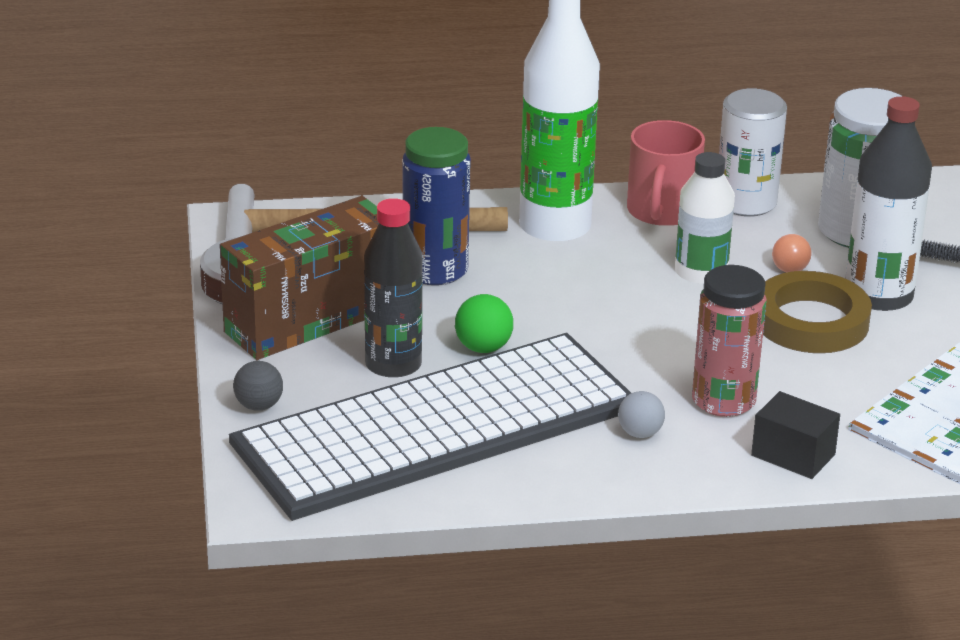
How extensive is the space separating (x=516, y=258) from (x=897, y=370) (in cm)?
41.1

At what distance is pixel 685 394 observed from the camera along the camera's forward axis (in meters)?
2.22

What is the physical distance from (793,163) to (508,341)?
5.899 feet

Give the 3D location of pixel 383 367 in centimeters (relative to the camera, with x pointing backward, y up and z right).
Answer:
(-222.8, -4.5, -9.1)

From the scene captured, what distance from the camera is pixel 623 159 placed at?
3991 mm

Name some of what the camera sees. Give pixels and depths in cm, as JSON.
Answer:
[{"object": "bottle", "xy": [890, 210], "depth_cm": 228.5}]

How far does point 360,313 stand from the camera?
2.31 m

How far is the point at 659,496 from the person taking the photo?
2085mm

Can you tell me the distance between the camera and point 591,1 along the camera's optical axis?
4511mm

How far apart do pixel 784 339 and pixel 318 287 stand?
453 mm

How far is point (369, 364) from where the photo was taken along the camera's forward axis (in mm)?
2239

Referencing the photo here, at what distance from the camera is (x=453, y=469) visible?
2.11 metres

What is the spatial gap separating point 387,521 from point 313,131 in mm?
2078

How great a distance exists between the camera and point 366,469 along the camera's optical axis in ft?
6.83

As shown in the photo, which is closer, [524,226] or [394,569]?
[524,226]

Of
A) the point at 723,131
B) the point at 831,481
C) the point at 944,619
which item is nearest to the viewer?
the point at 831,481

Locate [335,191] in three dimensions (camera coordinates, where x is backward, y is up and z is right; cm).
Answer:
(-388.2, 21.2, -23.8)

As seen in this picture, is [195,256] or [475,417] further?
[195,256]
